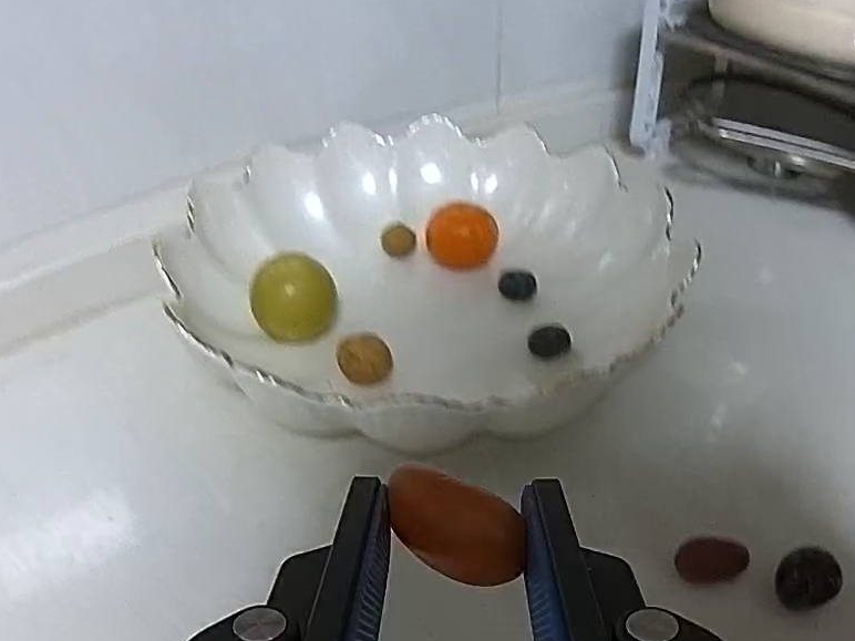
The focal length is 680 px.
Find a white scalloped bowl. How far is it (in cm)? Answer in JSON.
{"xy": [587, 219], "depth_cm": 41.4}
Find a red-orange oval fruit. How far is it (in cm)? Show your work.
Position in the image: (459, 529)
Edges: (437, 570), (472, 485)
Size in pixels = √((472 - 437)² + (570 - 485)²) = 92 px
Real size ≈ 1.6 cm
Distance from the camera = focal length · real size / size in pixels = 680 · 1.6 / 92 = 11.8 cm
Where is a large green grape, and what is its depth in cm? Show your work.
Position in the image: (292, 295)
Edges: (293, 252), (293, 342)
Size in pixels = 342 - 252 = 90 px
Real size ≈ 4.7 cm
Distance from the camera = focal length · real size / size in pixels = 680 · 4.7 / 90 = 35.5 cm
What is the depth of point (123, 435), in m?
0.318
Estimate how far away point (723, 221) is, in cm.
49.9
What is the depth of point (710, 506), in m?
0.287
